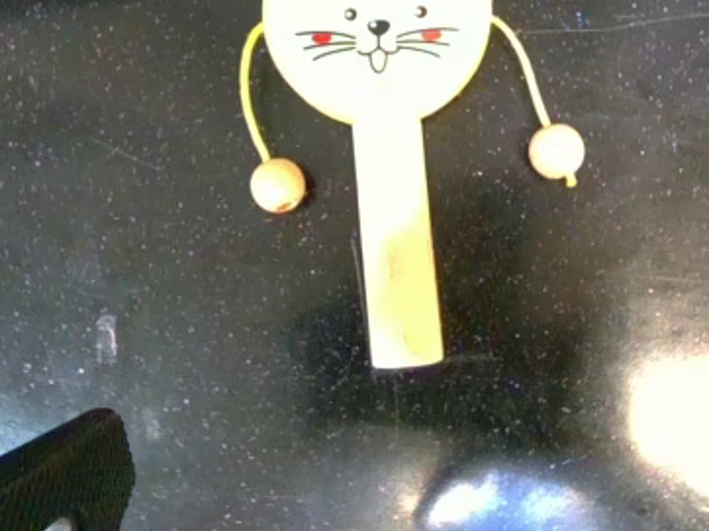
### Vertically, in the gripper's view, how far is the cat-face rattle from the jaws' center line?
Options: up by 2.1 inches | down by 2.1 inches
up by 2.1 inches

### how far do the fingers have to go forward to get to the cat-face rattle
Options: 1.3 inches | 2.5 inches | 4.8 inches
2.5 inches

